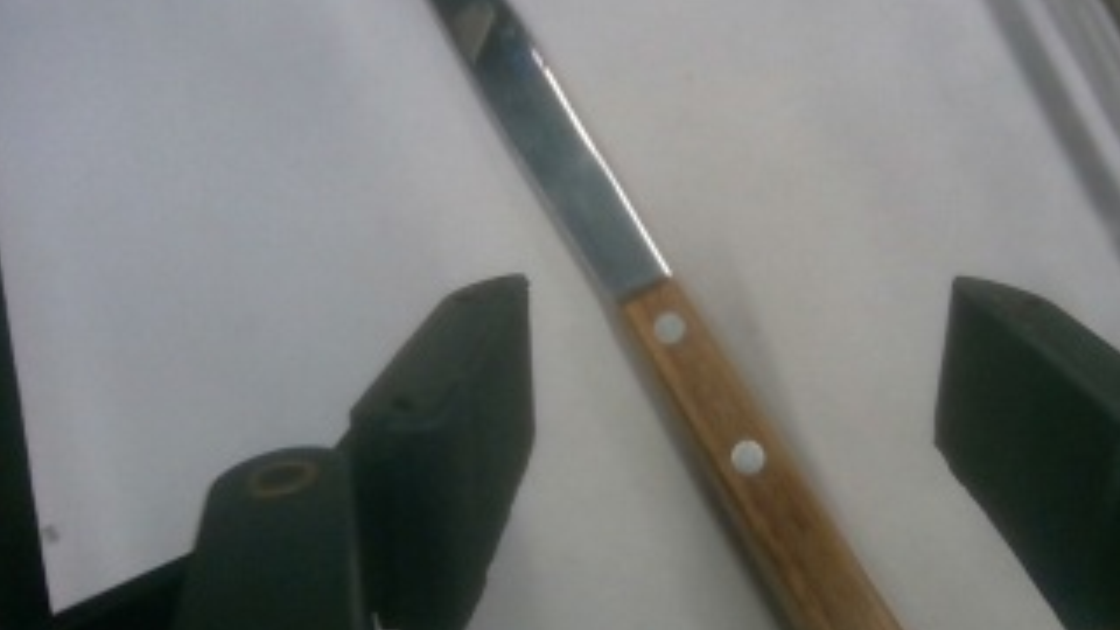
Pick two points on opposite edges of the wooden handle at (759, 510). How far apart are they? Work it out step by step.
Real span ≈ 1.5 cm
Edges: (735, 526), (803, 483)
Span in pixels = √((803 - 735)² + (526 - 483)²) = 80 px
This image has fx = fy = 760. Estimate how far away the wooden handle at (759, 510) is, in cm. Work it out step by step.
Distance = focal length × real span / span in pixels = 760 × 1.5 / 80 = 14.2 cm
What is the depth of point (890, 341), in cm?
15.6
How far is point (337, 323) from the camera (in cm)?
15.2
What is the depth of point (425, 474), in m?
0.07
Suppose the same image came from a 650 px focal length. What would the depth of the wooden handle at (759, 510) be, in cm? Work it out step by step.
Distance = focal length × real span / span in pixels = 650 × 1.5 / 80 = 12.2 cm
